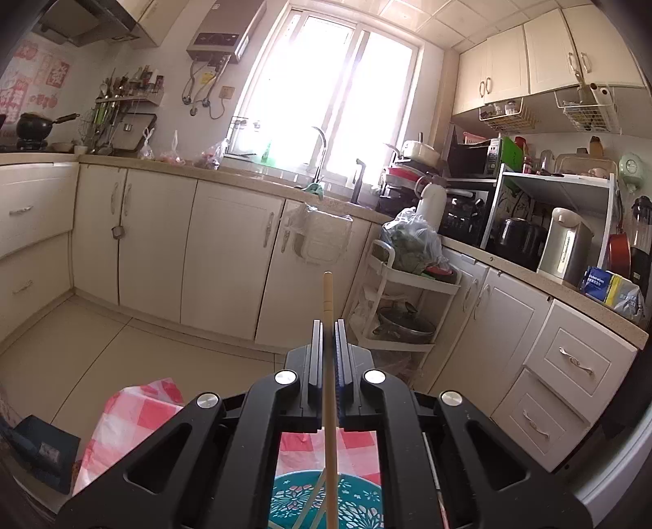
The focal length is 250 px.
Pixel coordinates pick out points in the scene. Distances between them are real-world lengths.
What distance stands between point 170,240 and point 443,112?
184.1 cm

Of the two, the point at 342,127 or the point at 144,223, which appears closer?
the point at 144,223

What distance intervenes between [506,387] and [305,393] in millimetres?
856

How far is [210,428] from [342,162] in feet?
5.420

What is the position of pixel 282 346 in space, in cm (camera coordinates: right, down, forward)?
(-20.1, 39.5, 114.3)

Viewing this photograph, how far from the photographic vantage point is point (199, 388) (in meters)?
0.807

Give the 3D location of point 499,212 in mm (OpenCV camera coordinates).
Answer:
(868, -259, 1006)

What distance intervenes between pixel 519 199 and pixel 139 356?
2010 mm

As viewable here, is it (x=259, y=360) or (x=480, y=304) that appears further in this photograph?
(x=259, y=360)

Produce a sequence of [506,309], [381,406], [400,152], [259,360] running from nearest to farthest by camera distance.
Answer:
[381,406] < [506,309] < [259,360] < [400,152]

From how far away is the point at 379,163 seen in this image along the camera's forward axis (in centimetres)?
156.7

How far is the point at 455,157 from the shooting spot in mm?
1335

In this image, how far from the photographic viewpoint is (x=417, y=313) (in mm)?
1124

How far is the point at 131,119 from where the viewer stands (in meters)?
1.023

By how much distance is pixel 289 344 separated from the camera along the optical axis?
3.733 ft

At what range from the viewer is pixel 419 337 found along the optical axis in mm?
930

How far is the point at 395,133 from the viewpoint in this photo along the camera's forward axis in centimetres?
153.8

